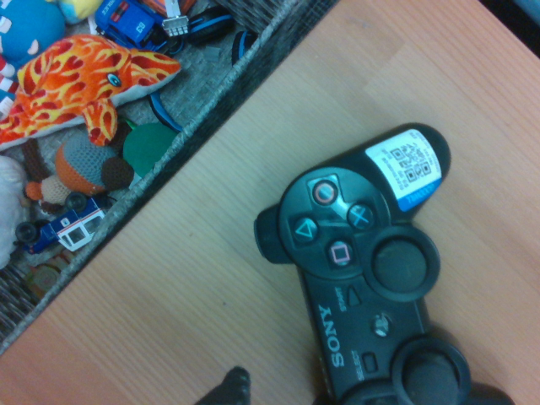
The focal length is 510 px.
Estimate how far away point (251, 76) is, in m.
0.38
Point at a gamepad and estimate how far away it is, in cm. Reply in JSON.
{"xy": [368, 266], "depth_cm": 20.4}
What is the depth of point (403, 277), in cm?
20.0
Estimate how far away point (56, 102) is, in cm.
63.4
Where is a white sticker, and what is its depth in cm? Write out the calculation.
Location: (406, 158)
Edges: (391, 137), (427, 196)
Size in pixels = sqrt((427 - 391)^2 + (196 - 137)^2) = 69 px
Physical size ≈ 3.0 cm
Distance from the camera = focal length * physical size / size in pixels = 510 * 3.0 / 69 = 22.2 cm
